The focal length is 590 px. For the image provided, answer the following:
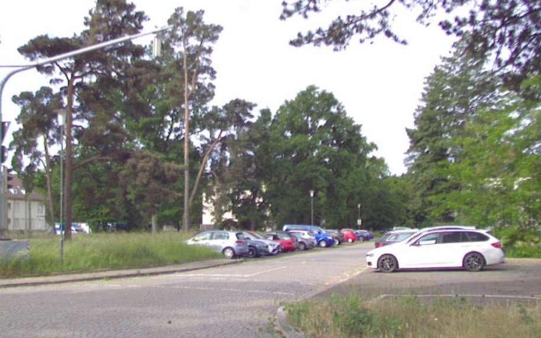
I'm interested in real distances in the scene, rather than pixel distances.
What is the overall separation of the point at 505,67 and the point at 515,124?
14.6 metres

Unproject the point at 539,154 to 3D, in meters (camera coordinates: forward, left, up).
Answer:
(27.82, -11.92, 0.57)

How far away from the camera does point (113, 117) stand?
33733 mm

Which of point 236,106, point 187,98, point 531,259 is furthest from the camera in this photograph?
point 236,106

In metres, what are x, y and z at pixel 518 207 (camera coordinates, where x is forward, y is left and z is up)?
(30.11, -12.03, -1.90)

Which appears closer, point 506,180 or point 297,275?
point 297,275

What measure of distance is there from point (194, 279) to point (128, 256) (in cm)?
451

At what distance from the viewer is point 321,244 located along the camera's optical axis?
52893 mm

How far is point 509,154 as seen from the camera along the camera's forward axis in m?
30.4

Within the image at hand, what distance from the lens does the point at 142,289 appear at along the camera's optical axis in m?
15.2

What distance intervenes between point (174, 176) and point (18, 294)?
1795 cm

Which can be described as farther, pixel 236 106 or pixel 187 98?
pixel 236 106

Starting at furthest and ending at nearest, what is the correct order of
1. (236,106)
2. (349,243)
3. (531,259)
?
(236,106)
(349,243)
(531,259)

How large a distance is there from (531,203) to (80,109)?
2300 cm

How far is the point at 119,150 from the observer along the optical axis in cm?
3200

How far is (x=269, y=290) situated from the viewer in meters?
15.5

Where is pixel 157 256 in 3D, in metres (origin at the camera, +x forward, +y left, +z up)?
(23.39, 4.61, -3.44)

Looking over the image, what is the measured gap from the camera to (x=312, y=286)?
1705cm

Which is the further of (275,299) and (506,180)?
(506,180)

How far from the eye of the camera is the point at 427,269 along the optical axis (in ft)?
68.2

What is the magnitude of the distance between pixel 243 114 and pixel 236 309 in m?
69.2

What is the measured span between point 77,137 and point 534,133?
977 inches

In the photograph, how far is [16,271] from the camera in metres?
17.6
